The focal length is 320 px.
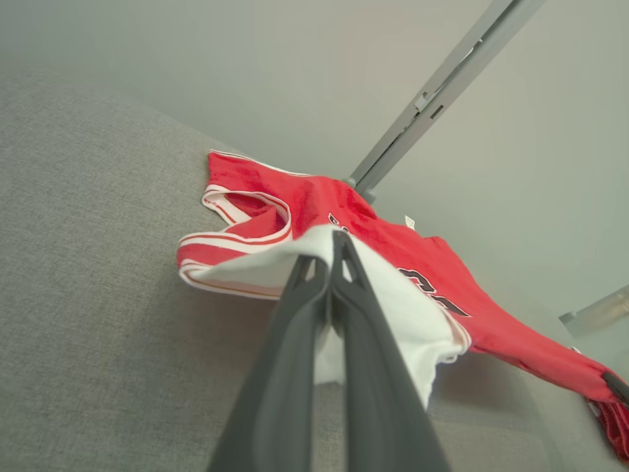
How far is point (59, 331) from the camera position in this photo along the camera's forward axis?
177 millimetres

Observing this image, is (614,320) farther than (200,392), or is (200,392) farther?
(614,320)

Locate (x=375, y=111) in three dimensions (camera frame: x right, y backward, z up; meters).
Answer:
(0.135, -0.686, 0.274)

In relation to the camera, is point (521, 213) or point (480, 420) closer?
point (480, 420)

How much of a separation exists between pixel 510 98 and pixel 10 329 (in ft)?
2.75

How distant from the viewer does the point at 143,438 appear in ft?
0.56

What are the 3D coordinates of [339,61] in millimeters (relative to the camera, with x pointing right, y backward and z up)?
(51, -616, 346)

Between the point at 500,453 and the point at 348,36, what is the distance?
0.66 m

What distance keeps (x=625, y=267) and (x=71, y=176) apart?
138.5 centimetres

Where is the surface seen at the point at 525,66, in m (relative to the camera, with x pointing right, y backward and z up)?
(0.427, -0.615, 0.343)

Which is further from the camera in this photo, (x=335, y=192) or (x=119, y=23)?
(x=119, y=23)

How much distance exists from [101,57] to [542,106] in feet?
3.03

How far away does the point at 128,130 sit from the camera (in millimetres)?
310

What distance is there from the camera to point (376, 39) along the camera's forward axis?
59.0 centimetres

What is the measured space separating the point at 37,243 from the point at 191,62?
54.9 centimetres

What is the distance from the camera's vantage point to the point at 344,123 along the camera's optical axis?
2.314 feet

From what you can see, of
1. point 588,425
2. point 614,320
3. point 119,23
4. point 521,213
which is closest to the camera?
point 588,425

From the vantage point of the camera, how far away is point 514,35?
0.58 metres

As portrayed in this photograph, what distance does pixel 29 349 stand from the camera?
0.542 ft

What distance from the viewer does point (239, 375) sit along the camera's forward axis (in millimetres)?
214

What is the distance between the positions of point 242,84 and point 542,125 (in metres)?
0.67

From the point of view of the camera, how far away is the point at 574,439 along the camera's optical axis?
378 millimetres

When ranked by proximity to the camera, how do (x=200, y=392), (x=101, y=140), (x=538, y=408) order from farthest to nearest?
(x=538, y=408)
(x=101, y=140)
(x=200, y=392)
